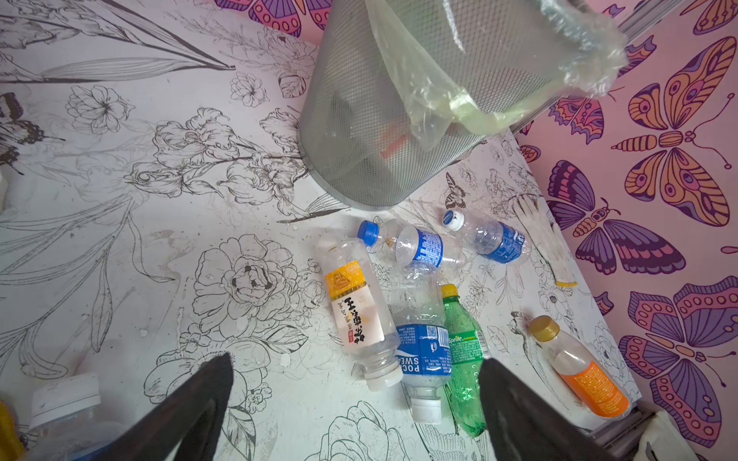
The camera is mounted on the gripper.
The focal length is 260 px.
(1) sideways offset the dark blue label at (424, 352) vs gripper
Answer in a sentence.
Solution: Measured left/right from the fingertips, the dark blue label at (424, 352) sits 72mm right.
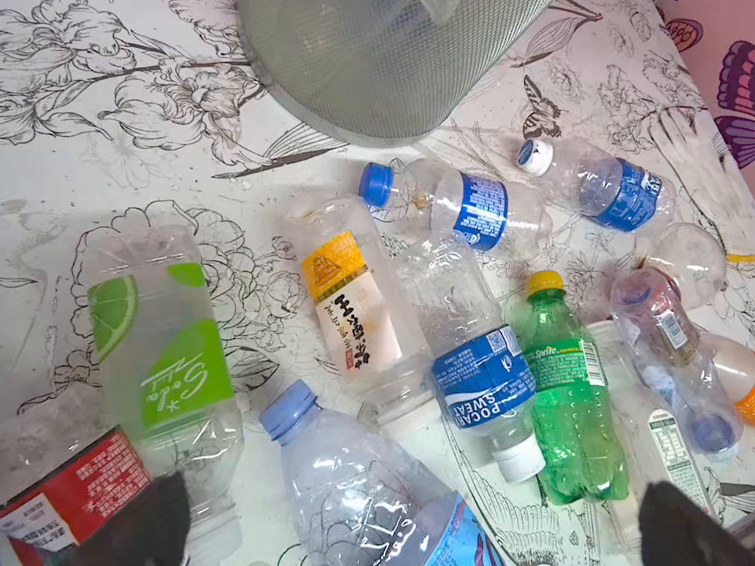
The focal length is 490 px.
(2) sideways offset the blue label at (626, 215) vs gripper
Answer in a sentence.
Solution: Measured left/right from the fingertips, the blue label at (626, 215) sits 209mm right.
